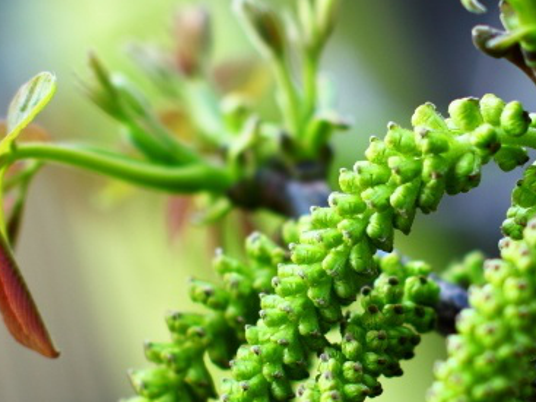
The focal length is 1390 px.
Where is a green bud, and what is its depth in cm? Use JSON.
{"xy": [327, 5], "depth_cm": 29.5}
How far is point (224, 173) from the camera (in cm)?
28.1
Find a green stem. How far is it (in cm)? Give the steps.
Location: (126, 168)
Edges: (6, 154), (231, 183)
Apparent size = √((231 − 6)² + (183 − 154)²) = 227 px
True size ≈ 4.4 cm
Distance from the camera = focal length × true size / apparent size = 1390 × 4.4 / 227 = 26.9 cm
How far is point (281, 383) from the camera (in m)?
0.209
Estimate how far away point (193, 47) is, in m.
0.321
